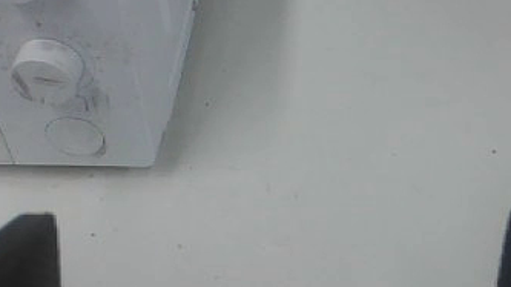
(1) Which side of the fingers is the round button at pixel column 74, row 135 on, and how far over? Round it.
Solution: 12 centimeters to the left
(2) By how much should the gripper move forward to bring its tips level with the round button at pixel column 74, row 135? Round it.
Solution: around 34 centimeters
